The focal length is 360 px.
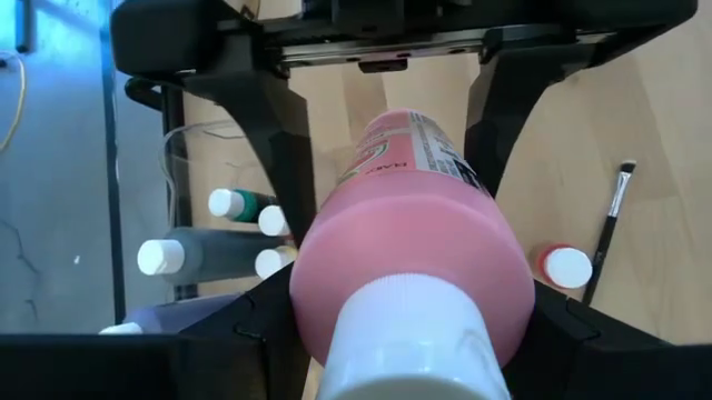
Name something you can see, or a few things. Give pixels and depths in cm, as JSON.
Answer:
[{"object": "pink paint bottle", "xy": [417, 240], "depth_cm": 6.1}]

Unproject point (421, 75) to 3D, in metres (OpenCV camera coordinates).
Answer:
(0.067, -0.140, 0.391)

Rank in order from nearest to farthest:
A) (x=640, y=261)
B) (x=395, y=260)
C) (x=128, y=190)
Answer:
(x=395, y=260), (x=640, y=261), (x=128, y=190)

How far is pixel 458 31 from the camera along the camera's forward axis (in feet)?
0.412

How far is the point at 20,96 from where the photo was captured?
80.98 inches

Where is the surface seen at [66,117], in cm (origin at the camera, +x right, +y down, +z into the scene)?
(-155.8, -45.9, 189.2)

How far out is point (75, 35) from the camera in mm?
1954

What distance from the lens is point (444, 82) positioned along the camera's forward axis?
381 millimetres

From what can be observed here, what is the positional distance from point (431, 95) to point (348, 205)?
346mm

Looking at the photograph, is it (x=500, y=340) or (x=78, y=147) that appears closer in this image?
(x=500, y=340)

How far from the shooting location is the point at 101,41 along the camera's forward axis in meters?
1.876

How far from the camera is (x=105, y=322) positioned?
163.2 centimetres

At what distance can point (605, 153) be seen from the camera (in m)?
0.323

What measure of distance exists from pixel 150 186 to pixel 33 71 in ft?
3.926

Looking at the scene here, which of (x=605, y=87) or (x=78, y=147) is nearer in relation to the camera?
(x=605, y=87)

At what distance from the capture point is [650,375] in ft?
0.149

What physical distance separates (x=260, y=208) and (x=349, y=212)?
31.8 cm

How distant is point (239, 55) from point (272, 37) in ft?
0.051
